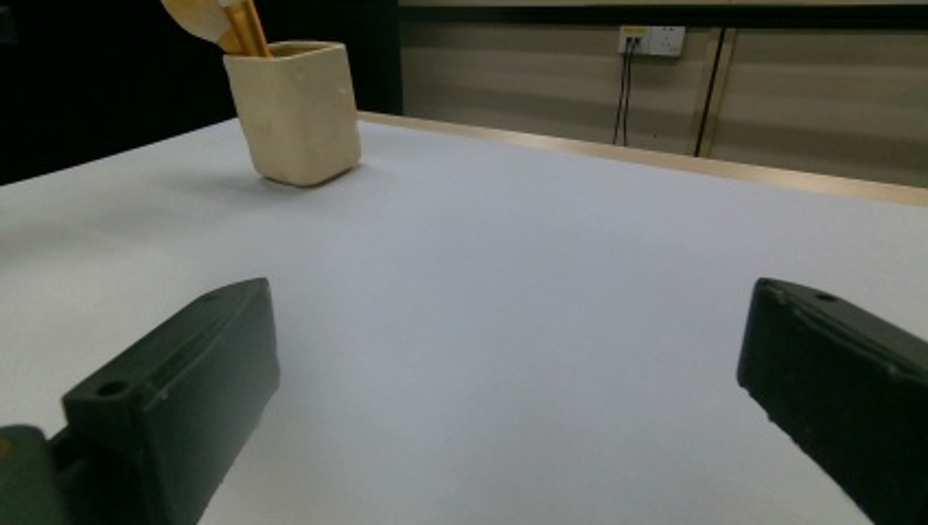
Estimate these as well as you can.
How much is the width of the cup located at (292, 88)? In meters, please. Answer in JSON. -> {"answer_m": 0.09}
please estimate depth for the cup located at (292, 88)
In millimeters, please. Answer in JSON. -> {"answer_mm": 372}
